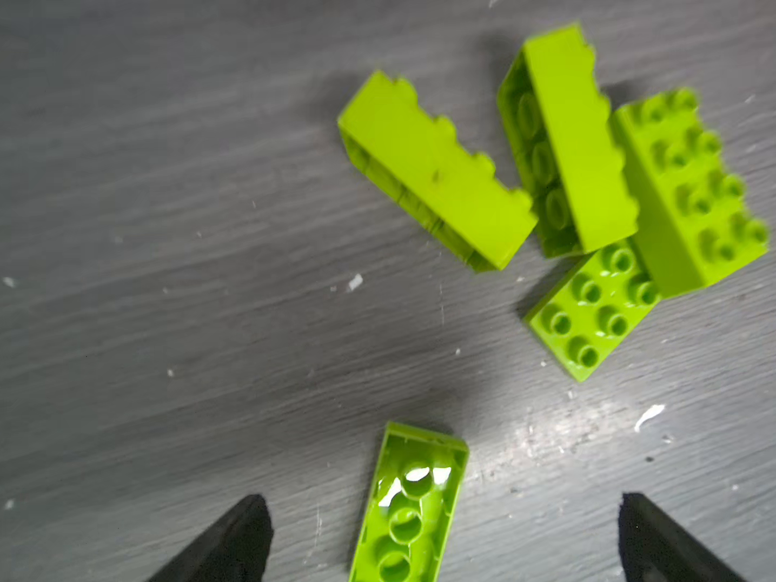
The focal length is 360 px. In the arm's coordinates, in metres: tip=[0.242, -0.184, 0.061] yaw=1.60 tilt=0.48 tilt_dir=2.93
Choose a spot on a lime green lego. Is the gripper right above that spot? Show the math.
Lime green lego: at (421, 465)
Where the gripper would land: (421, 457)
Offset right in the picture ~ 0.000 m
Offset up in the picture ~ -0.002 m
Picture right, in the arm's axes = (cos(yaw), sin(yaw)) = (cos(1.60), sin(1.60)) = (-0.029, 1.000)
Picture up, in the arm's axes = (-sin(yaw), cos(yaw)) = (-1.000, -0.029)
Move = offset right * picture right + offset up * picture up = 0.000 * (-0.029, 1.000) + (-0.002) * (-1.000, -0.029) = (0.002, 0.000) m
New position = tip + move = (0.242, -0.184) + (0.002, 0.000) = (0.244, -0.184) m
Length of the move = sqrt(0.002**2 + 0.000**2) = 0.002 m
Lined up (within 0.02 m)? 0.002 < 0.02, so yes
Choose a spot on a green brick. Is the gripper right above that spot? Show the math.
Green brick: at (403, 145)
Where the gripper would land: (421, 457)
Offset right in the picture ~ -0.007 m
Offset up in the picture ~ 0.097 m
Picture right, in the arm's axes = (cos(yaw), sin(yaw)) = (cos(1.60), sin(1.60)) = (-0.029, 1.000)
Picture up, in the arm's axes = (-sin(yaw), cos(yaw)) = (-1.000, -0.029)
Move = offset right * picture right + offset up * picture up = -0.007 * (-0.029, 1.000) + 0.097 * (-1.000, -0.029) = (-0.097, -0.010) m
New position = tip + move = (0.242, -0.184) + (-0.097, -0.010) = (0.145, -0.194) m
Length of the move = sqrt((-0.097)**2 + (-0.010)**2) = 0.098 m
Lined up (within 0.02 m)? 0.098 >= 0.02, so no
